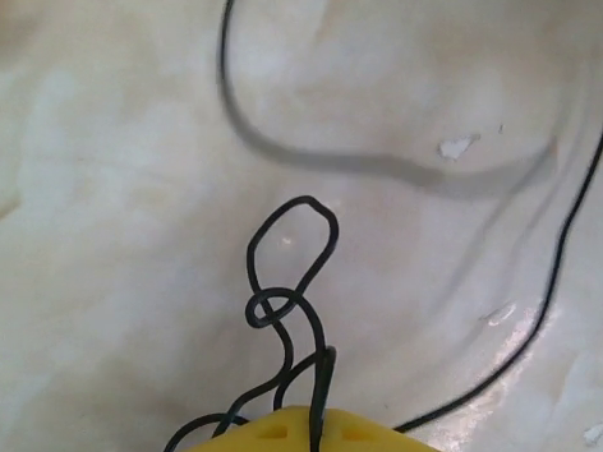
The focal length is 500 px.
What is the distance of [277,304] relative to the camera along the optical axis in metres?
0.118

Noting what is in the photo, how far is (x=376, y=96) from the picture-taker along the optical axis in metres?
0.128

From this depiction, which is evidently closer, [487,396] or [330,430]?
[330,430]

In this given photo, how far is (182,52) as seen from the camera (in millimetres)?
124

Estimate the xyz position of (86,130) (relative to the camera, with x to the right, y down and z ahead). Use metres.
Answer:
(-0.050, -0.022, 0.118)

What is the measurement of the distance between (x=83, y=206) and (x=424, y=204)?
8.1 centimetres

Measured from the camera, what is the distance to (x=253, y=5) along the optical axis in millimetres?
127

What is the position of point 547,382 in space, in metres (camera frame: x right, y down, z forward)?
(0.062, 0.039, 0.123)

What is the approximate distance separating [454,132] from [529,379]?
0.215 feet

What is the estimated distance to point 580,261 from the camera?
0.129 metres

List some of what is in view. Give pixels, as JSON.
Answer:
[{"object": "black cable", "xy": [291, 305]}]

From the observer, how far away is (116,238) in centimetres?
11.6

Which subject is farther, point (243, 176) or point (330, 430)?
point (243, 176)

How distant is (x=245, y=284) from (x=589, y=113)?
0.102 meters

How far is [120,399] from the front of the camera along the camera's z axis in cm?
11.1

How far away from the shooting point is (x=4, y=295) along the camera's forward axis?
0.365 feet

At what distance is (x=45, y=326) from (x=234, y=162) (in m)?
0.056
